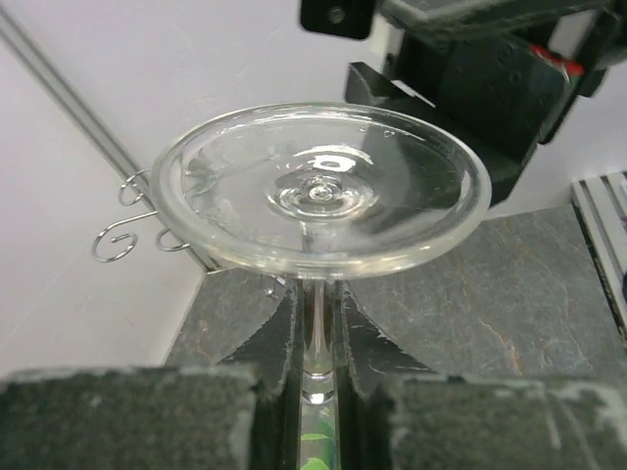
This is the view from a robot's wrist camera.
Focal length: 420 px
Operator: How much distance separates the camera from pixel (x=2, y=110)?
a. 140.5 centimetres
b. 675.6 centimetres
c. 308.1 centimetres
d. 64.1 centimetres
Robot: d. 64.1 centimetres
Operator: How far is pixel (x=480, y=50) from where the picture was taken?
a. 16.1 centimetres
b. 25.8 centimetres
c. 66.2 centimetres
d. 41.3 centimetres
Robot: a. 16.1 centimetres
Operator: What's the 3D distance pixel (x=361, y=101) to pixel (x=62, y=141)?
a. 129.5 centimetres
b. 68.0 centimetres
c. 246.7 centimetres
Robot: b. 68.0 centimetres
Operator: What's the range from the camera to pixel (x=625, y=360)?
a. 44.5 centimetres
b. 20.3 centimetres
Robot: a. 44.5 centimetres
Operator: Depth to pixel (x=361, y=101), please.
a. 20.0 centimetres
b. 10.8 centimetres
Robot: a. 20.0 centimetres
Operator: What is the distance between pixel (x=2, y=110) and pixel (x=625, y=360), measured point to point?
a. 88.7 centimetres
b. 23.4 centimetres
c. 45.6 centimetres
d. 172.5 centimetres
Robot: a. 88.7 centimetres
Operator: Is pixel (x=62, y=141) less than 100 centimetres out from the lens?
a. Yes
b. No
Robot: a. Yes
